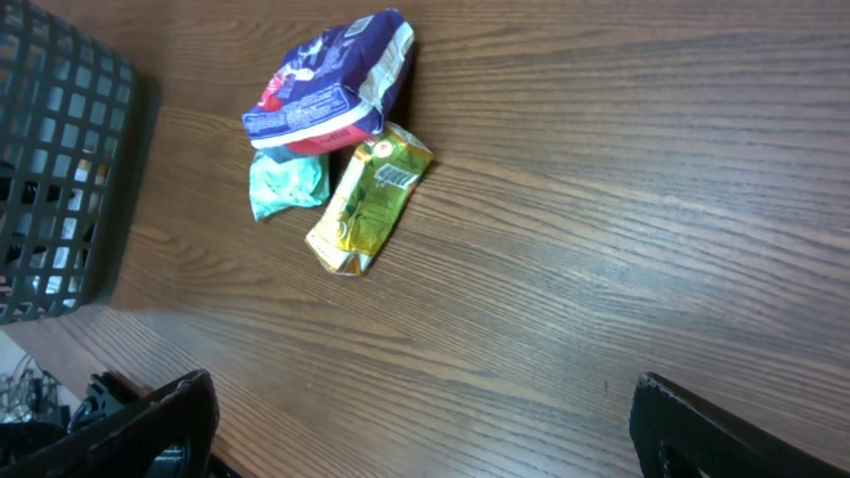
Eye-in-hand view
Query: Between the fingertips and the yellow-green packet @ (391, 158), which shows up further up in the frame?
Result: the yellow-green packet @ (391, 158)
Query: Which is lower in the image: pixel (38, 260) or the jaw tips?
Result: the jaw tips
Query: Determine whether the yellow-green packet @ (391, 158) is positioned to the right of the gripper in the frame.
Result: no
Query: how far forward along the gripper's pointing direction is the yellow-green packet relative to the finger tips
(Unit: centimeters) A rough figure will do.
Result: 27
